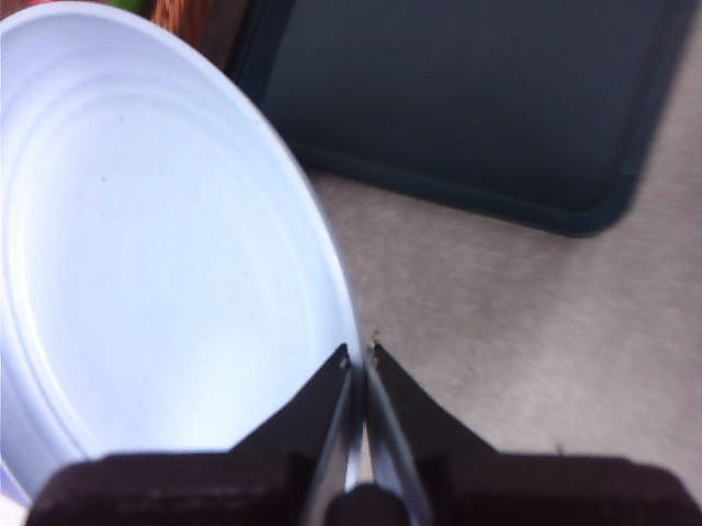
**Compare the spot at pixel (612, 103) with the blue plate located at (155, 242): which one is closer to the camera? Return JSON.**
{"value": "blue plate located at (155, 242)"}

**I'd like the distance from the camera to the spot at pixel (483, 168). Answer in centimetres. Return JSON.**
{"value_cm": 28.2}

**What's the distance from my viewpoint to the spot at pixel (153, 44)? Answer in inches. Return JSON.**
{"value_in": 5.3}

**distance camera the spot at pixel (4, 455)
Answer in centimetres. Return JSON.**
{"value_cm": 19.2}

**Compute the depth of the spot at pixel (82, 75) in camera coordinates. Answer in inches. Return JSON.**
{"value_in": 6.0}

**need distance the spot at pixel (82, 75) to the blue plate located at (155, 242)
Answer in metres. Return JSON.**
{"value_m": 0.056}

